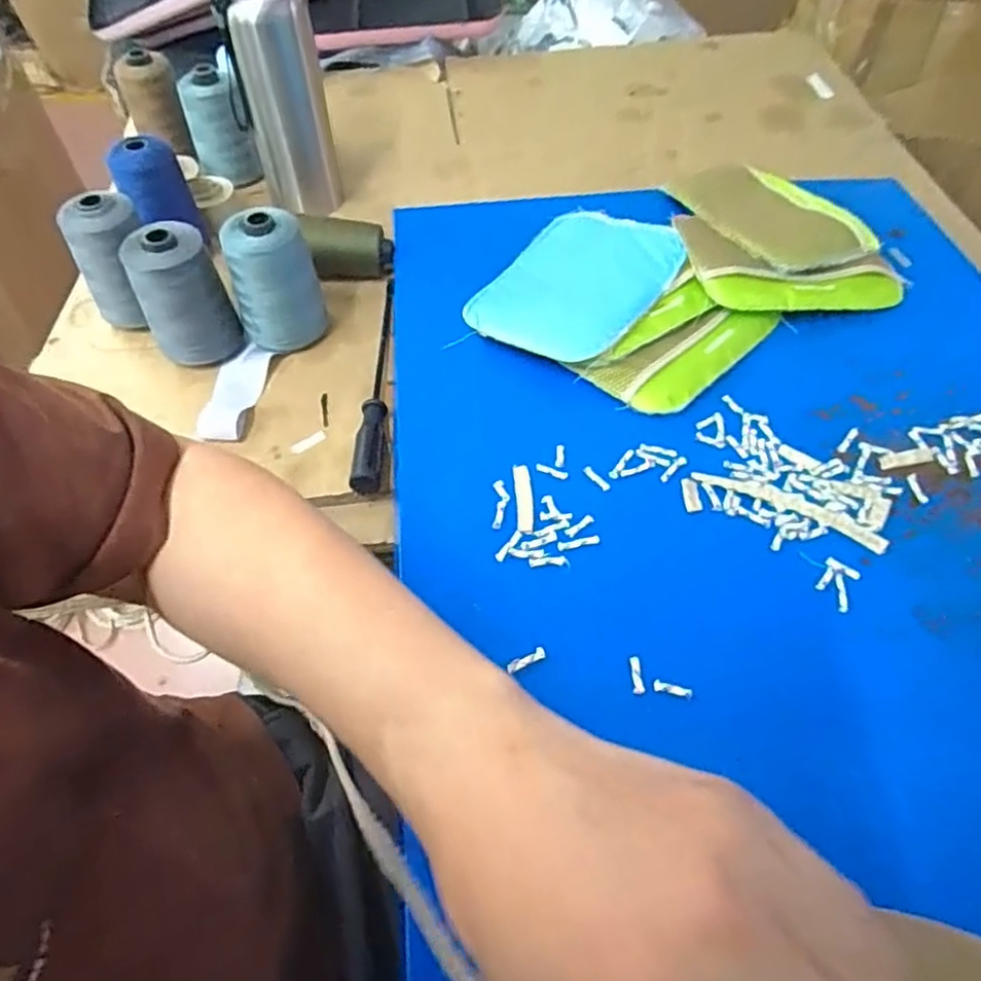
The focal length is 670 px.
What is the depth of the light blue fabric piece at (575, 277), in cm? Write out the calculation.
Opposite edges: (463, 318), (686, 254)
Physical size across the line of sight ≈ 21.2 cm
Size in pixels = sqrt((686 - 463)^2 + (318 - 254)^2) = 232 px
Distance = focal length * physical size / size in pixels = 670 * 21.2 / 232 = 61.2 cm
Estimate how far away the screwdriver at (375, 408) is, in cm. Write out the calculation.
Opposite edges: (393, 281), (367, 495)
Physical size across the line of sight ≈ 19.2 cm
Size in pixels = sqrt((393 - 367)^2 + (495 - 281)^2) = 216 px
Distance = focal length * physical size / size in pixels = 670 * 19.2 / 216 = 59.6 cm
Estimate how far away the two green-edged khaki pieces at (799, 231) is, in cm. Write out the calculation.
Opposite edges: (665, 189), (903, 299)
Physical size across the line of sight ≈ 25.6 cm
Size in pixels = sqrt((903 - 665)^2 + (299 - 189)^2) = 262 px
Distance = focal length * physical size / size in pixels = 670 * 25.6 / 262 = 65.5 cm
